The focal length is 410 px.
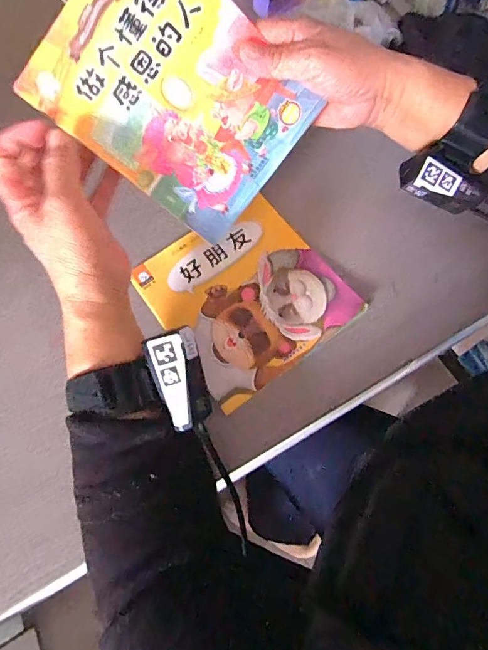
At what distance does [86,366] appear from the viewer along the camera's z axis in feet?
0.927

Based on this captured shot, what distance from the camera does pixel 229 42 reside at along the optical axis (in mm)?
305

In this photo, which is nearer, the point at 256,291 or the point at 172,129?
the point at 172,129

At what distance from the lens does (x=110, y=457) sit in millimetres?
273

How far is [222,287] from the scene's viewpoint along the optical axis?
39.2 cm

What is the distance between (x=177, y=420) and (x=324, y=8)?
0.479 m

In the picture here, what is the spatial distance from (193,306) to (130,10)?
0.235 m

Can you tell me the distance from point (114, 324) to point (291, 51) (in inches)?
9.53

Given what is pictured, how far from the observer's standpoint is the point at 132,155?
324 millimetres

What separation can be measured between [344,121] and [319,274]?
13.5 centimetres

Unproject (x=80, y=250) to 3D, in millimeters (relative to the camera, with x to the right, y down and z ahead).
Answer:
(-113, -52, 282)

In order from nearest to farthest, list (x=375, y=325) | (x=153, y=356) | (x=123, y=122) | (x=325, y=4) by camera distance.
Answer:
(x=153, y=356) < (x=123, y=122) < (x=375, y=325) < (x=325, y=4)

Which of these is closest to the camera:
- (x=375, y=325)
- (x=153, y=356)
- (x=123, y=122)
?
(x=153, y=356)

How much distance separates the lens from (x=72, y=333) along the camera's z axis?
29.4 cm

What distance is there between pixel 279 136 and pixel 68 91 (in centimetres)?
16.8

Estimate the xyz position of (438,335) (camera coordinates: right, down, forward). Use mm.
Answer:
(173, 9, 361)

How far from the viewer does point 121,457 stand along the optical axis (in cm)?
27.4

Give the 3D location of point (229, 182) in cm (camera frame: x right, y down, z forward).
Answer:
(-1.3, -12.3, 34.7)

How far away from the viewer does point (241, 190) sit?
351 mm

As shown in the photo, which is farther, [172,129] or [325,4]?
[325,4]

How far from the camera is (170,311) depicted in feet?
1.259

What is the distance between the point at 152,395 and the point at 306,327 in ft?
0.492

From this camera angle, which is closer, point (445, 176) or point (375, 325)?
point (445, 176)
